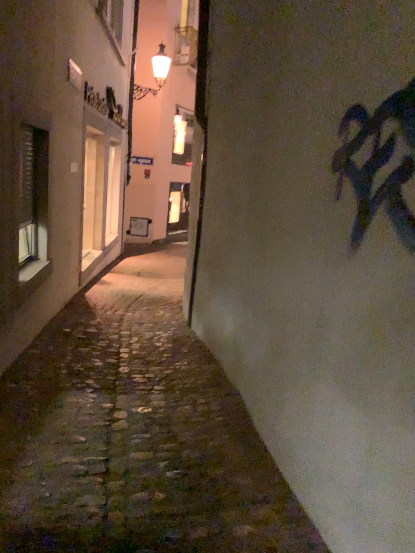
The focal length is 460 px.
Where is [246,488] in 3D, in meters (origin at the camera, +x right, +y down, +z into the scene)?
(0.18, 0.99, 2.09)

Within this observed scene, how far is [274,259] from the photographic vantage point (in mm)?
2684

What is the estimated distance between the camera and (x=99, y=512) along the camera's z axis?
1.88 m

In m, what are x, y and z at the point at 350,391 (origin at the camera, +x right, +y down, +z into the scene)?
(0.55, 0.46, 1.76)

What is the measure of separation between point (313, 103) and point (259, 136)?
0.76 m

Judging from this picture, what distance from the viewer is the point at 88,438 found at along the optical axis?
241 cm

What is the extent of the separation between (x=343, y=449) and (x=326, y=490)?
0.77ft

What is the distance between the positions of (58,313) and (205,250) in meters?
1.62

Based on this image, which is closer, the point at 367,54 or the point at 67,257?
the point at 367,54

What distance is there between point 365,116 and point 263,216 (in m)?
1.18

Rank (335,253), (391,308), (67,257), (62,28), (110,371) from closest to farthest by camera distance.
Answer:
(391,308) → (335,253) → (110,371) → (62,28) → (67,257)

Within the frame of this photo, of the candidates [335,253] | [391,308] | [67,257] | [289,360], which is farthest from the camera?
[67,257]

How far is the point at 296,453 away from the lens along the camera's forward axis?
216 cm

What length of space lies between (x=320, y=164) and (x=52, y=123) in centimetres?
261

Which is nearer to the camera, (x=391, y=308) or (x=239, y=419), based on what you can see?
(x=391, y=308)

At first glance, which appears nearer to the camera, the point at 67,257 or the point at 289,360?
the point at 289,360

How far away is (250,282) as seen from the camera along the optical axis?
3100 mm

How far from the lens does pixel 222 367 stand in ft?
11.9

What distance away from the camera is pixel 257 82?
299 centimetres

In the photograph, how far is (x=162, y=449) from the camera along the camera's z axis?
2.37 metres

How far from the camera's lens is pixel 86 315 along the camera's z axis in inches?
188

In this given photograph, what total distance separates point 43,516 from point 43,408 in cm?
92

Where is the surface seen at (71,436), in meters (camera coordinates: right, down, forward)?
(-0.71, 0.88, 2.41)
